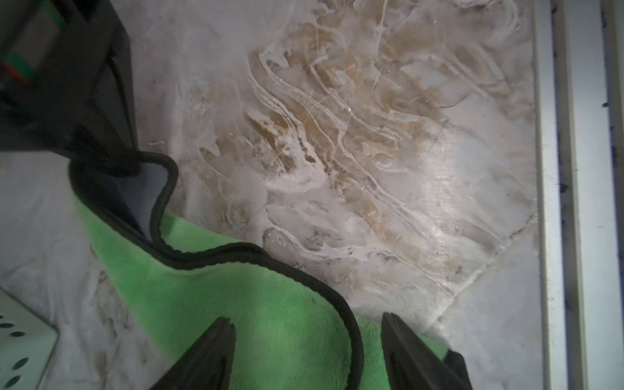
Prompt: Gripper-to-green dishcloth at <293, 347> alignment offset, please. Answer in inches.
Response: left: 0.4 in, then down: 2.6 in

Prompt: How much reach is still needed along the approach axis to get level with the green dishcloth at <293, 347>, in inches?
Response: 1.3 in

